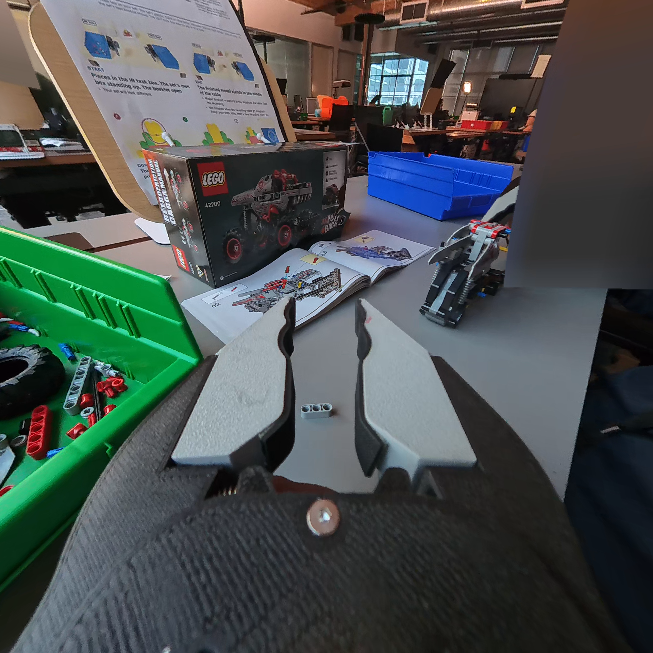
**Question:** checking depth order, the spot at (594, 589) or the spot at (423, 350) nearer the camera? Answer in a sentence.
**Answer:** Of the spot at (594, 589) and the spot at (423, 350), the camera is closer to the spot at (594, 589).

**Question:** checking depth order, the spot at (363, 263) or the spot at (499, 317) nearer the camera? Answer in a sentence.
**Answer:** Of the spot at (363, 263) and the spot at (499, 317), the camera is closer to the spot at (499, 317).

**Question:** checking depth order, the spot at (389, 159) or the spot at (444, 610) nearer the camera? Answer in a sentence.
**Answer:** Of the spot at (389, 159) and the spot at (444, 610), the camera is closer to the spot at (444, 610).

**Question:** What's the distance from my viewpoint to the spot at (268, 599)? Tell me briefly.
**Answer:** The depth at the spot at (268, 599) is 4.1 cm.

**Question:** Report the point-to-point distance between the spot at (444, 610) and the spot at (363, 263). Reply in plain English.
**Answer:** Straight-line distance, the spot at (444, 610) to the spot at (363, 263): 37.3 cm.

